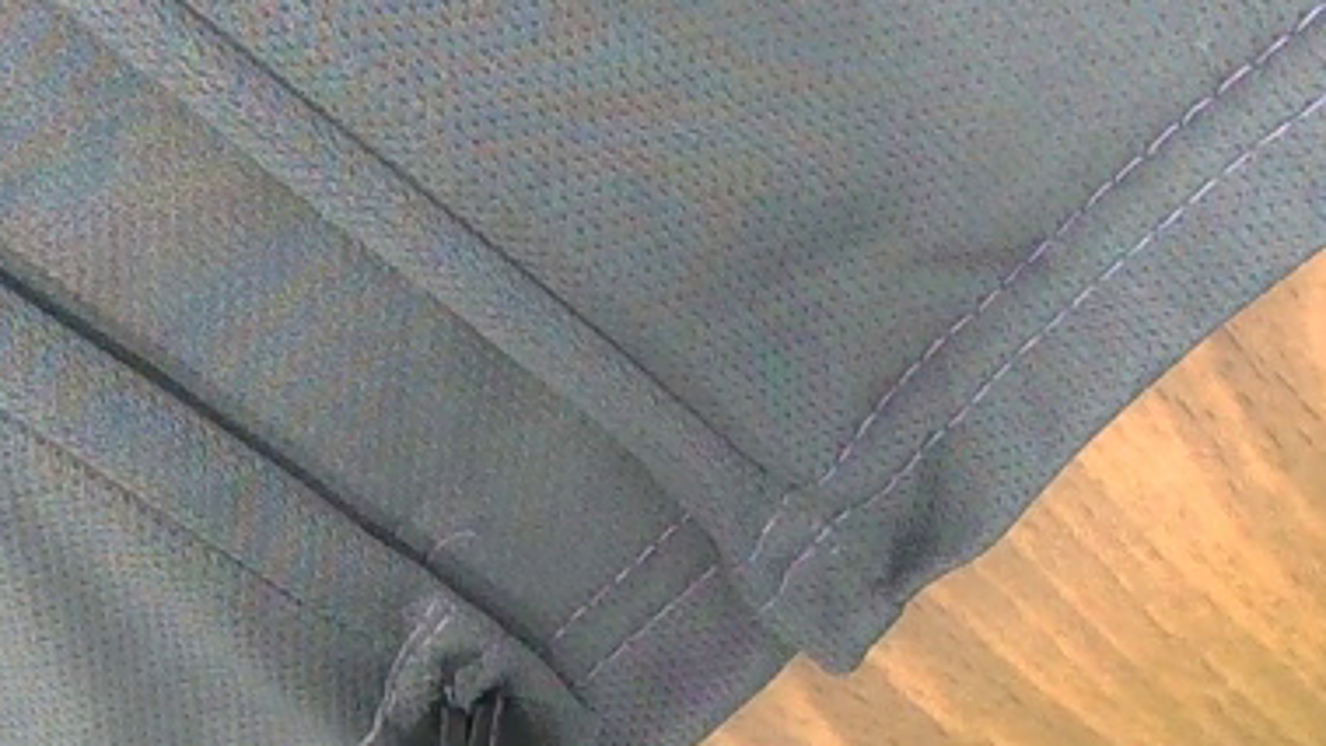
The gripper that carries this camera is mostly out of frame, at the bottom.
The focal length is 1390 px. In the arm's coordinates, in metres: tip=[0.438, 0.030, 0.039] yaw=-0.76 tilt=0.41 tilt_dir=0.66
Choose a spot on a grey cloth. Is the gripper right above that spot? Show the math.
Grey cloth: pixel (120, 250)
Where the gripper would land: (470, 697)
Offset right in the image ≈ -0.032 m
Offset up in the image ≈ 0.051 m
Image right, in the arm's axes = (cos(yaw), sin(yaw)) = (cos(-0.76), sin(-0.76)) = (0.725, -0.689)
Image up, in the arm's axes = (-sin(yaw), cos(yaw)) = (0.689, 0.725)
Move = offset right * image right + offset up * image up = -0.032 * (0.725, -0.689) + 0.051 * (0.689, 0.725) = (0.012, 0.059) m
Goal = tip + move = (0.438, 0.030) + (0.012, 0.059) = (0.450, 0.089) m
Length of the move = sqrt(0.012^2 + 0.059^2) = 0.060 m
Lined up (within 0.02 m)? 0.060 >= 0.02, so no
